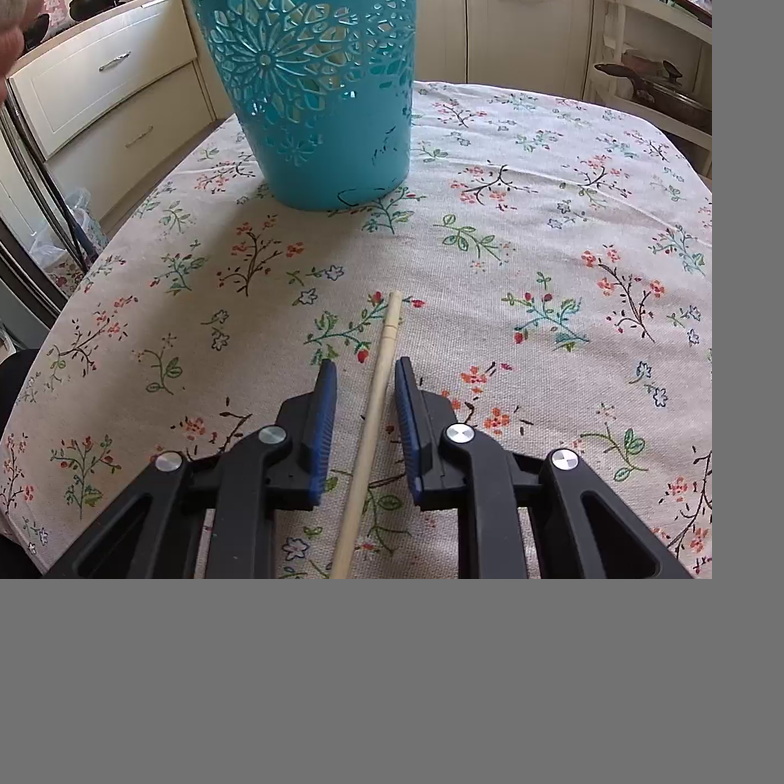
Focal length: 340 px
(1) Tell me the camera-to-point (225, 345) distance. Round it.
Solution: Roughly 15 centimeters.
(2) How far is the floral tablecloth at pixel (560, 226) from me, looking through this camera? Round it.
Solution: Roughly 17 centimeters.
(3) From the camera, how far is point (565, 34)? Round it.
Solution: Roughly 60 centimeters.
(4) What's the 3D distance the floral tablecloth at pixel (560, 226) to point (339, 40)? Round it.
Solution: Roughly 15 centimeters.
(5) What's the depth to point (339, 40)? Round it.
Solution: Roughly 12 centimeters.
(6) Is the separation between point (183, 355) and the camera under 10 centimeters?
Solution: Nope.
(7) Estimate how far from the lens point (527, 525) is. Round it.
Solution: Roughly 8 centimeters.
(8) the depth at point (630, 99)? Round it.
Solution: Roughly 51 centimeters.
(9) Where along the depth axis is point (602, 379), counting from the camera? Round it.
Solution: Roughly 11 centimeters.
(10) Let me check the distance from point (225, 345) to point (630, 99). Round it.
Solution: Roughly 91 centimeters.
